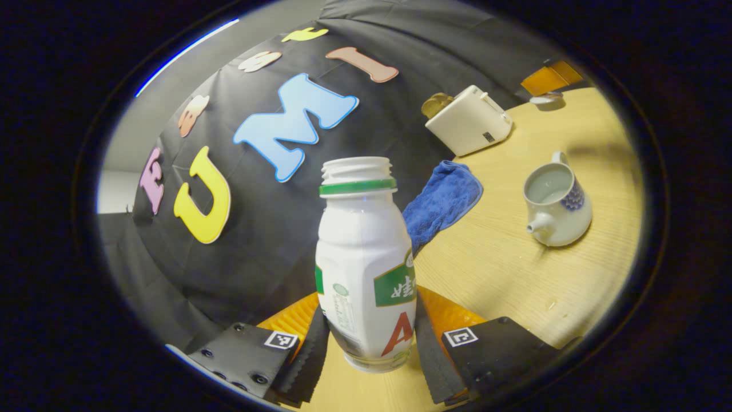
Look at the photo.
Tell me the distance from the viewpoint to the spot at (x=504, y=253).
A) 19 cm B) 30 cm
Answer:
A)
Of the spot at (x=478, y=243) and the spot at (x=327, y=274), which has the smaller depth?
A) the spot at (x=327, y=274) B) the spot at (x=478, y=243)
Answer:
A)
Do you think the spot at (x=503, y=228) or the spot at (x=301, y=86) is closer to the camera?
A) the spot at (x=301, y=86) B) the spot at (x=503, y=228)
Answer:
B)
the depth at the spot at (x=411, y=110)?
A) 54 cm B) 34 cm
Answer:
A)
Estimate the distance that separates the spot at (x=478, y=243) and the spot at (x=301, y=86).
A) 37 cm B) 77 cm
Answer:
B)
